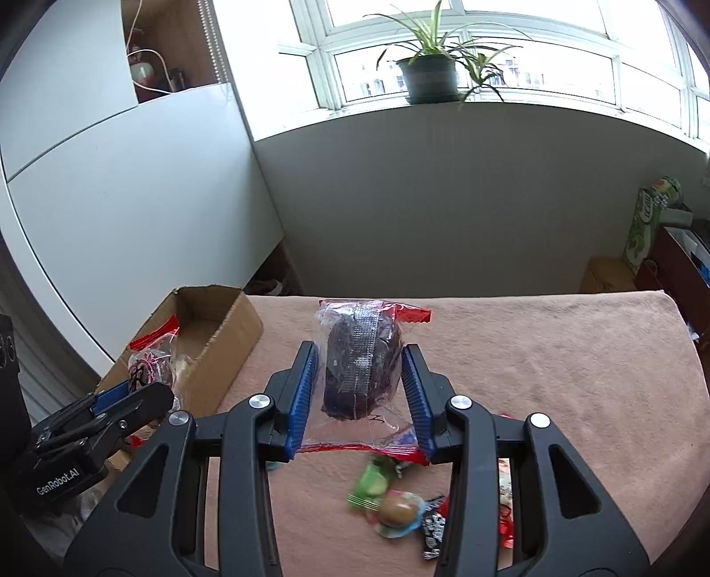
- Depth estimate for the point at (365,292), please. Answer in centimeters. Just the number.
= 89.3
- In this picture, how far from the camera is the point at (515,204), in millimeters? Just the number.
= 582
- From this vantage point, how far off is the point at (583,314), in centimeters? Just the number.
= 22.3
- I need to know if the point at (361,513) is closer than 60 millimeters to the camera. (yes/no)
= No.
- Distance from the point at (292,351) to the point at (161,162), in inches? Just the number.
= 18.0
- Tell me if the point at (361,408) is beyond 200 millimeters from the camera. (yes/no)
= No.
